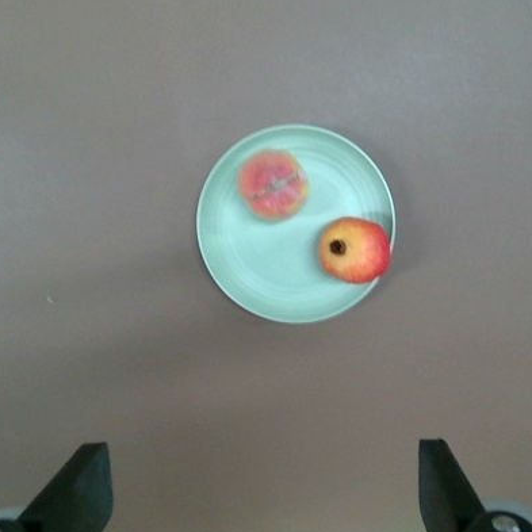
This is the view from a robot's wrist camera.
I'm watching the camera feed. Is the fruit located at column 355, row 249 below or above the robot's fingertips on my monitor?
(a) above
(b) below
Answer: a
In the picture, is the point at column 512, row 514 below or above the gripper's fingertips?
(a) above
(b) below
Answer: b
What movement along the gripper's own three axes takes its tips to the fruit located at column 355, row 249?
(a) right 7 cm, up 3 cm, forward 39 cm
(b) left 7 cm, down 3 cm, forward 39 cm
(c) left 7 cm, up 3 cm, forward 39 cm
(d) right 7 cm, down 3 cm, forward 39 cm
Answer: a
